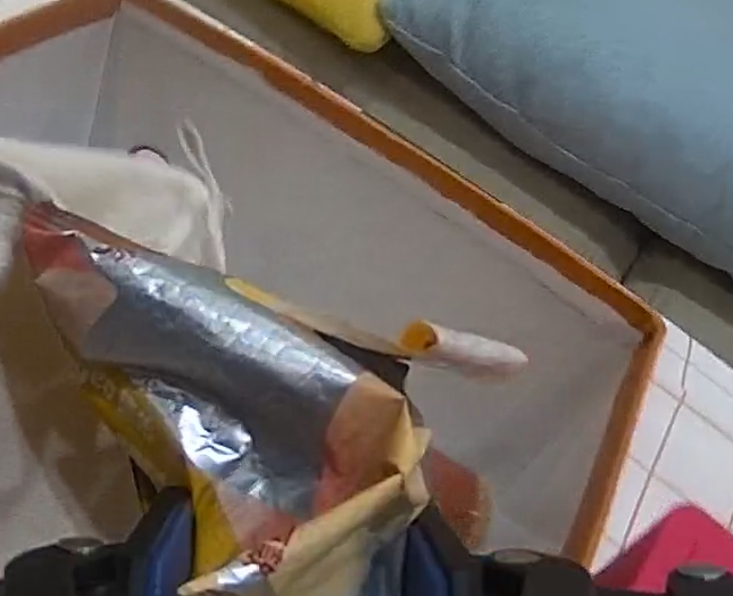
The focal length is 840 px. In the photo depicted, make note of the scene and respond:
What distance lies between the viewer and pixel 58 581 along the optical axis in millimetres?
86

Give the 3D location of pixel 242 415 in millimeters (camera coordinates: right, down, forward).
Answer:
(-20, 19, 139)

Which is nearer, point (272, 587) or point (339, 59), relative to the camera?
point (272, 587)

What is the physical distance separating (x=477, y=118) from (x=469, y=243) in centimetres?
30.5

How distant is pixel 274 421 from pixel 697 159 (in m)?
0.41

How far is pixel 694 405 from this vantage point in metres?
0.42

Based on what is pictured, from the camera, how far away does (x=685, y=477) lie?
0.38 m

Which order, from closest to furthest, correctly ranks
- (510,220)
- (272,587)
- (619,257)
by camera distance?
(272,587) → (510,220) → (619,257)

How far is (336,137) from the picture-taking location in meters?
0.27

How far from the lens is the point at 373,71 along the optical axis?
0.55 meters

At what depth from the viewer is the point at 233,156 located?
0.29 m

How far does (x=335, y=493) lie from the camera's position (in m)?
0.13

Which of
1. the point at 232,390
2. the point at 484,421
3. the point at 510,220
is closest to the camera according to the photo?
the point at 232,390

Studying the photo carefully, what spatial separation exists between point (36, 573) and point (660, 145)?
1.515ft

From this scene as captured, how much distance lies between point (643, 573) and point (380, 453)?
8.6cm

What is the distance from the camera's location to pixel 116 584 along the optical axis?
9.7 cm

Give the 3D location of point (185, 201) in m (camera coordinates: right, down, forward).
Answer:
(-0.041, -0.022, 0.190)

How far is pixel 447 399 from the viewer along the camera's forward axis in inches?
11.84

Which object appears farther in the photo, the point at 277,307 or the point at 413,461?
the point at 277,307

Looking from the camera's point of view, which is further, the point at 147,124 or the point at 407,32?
the point at 407,32

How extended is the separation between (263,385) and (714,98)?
1.465 feet

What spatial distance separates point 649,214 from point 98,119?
1.118ft

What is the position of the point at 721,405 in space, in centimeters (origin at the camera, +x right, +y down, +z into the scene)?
(19.3, 5.7, 43.2)
